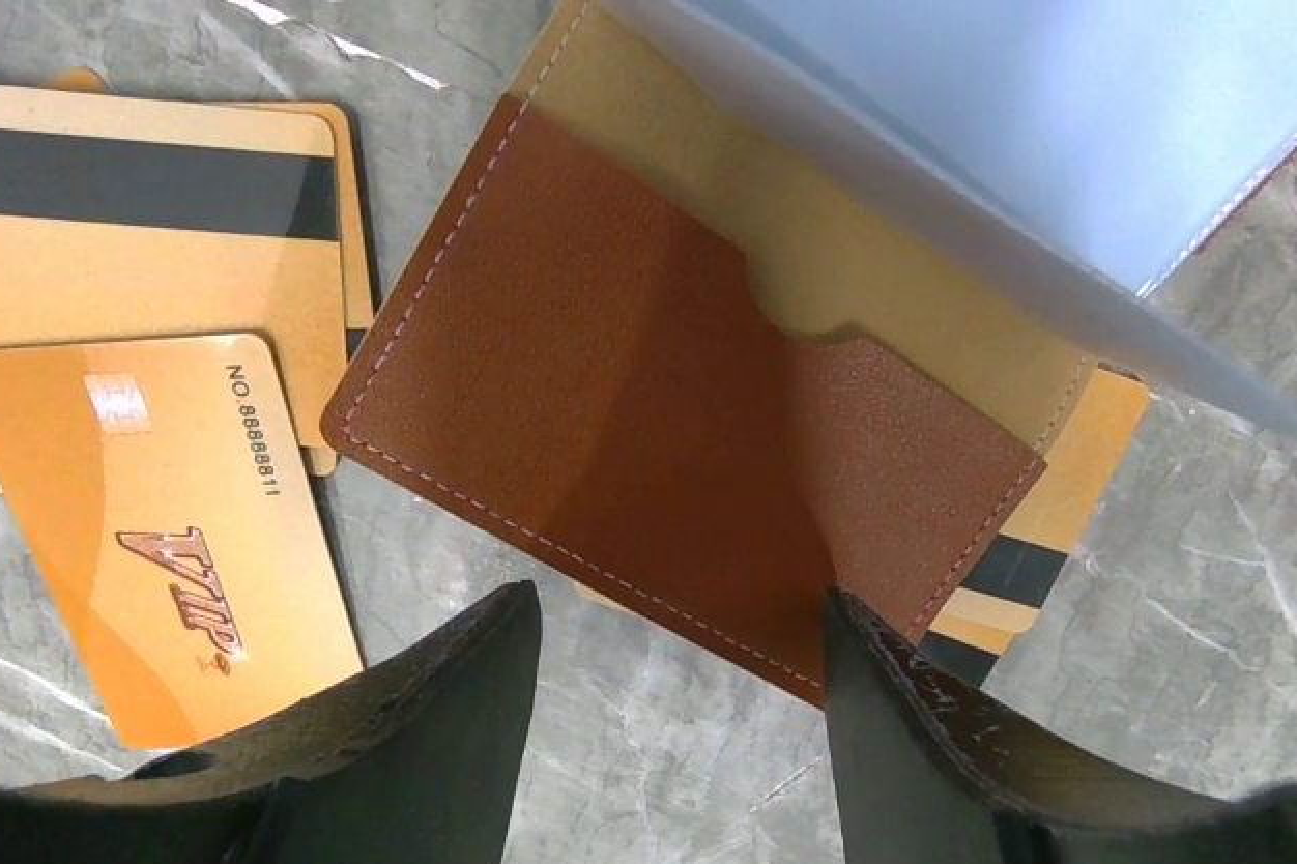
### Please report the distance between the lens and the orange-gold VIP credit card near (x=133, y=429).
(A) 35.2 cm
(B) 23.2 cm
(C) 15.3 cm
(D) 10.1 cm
(C)

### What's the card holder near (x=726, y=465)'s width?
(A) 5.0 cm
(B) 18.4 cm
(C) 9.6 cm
(A)

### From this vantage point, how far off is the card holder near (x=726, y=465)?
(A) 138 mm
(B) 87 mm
(A)

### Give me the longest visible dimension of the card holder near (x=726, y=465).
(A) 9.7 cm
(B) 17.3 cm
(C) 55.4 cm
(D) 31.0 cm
(A)

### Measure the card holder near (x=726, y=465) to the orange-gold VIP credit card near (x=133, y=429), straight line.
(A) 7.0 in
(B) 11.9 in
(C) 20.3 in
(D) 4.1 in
(D)

